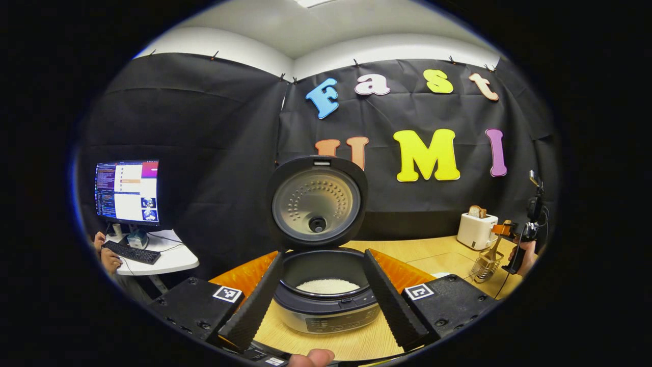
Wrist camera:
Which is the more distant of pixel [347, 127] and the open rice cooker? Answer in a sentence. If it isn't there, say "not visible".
Pixel [347, 127] is the more distant one.

